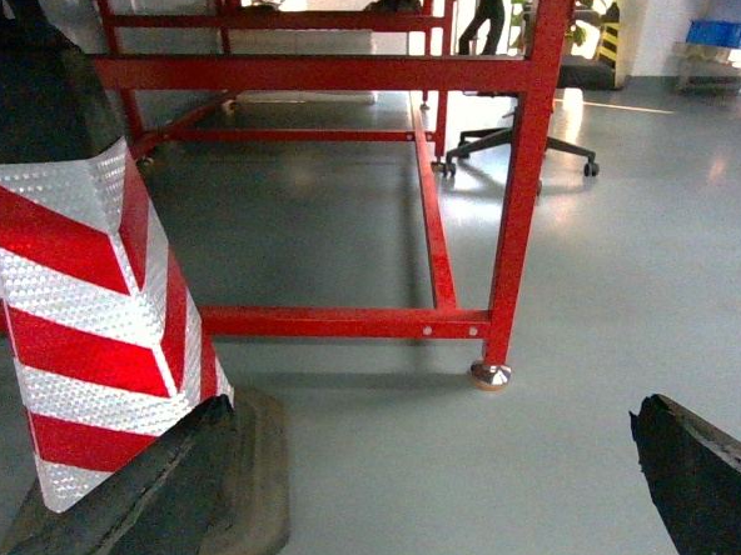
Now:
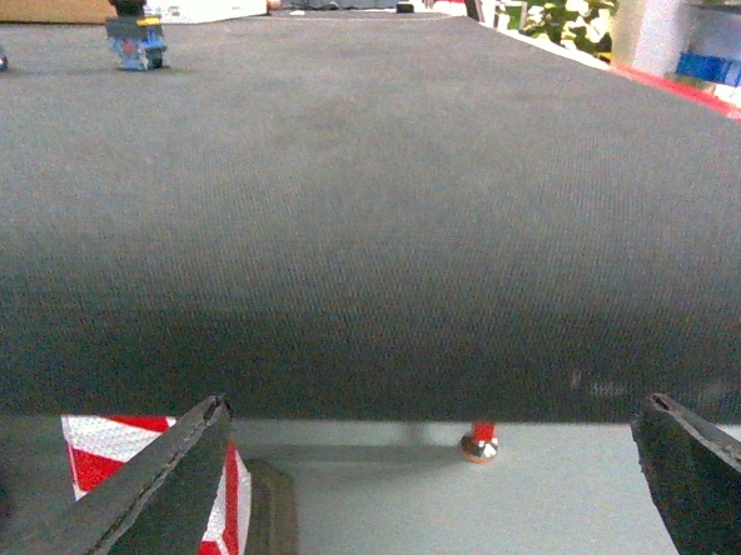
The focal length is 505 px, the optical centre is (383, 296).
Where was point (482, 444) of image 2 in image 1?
[493, 369]
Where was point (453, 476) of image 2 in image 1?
[463, 402]
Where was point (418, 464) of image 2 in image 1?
[424, 390]
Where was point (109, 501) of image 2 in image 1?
on the gripper
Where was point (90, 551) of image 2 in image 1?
on the gripper
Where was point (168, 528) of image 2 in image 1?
on the gripper
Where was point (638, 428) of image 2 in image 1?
on the gripper
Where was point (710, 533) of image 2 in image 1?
on the gripper
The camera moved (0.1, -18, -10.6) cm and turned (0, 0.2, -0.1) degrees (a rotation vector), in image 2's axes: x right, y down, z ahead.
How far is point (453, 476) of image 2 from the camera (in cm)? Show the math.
Same point in image 1: (463, 402)
Lens distortion: small
Corrected for the turn = (463, 402) rotated by (0, -0.2, 0.1) degrees = (461, 402)
Shift in y = 402 − 476 = -74 px
Pixels from centre = 402 − 296 = 106 px
Depth = (focal length × move down − pixels from centre × move ahead) / shift = (505 × (-18) − 106 × (-10.6)) / (-74) = (-9090 − (-1123.6)) / (-74) = -7966.4 / (-74) = 107.7 cm
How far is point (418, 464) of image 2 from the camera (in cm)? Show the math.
Same point in image 1: (424, 390)
Lens distortion: small
Corrected for the turn = (424, 390) rotated by (0, -0.2, 0.1) degrees = (422, 390)
Shift in y = 390 − 464 = -74 px
Pixels from centre = 390 − 296 = 94 px
Depth = (focal length × move down − pixels from centre × move ahead) / shift = (505 × (-18) − 94 × (-10.6)) / (-74) = (-9090 − (-996.4)) / (-74) = -8093.6 / (-74) = 109.4 cm
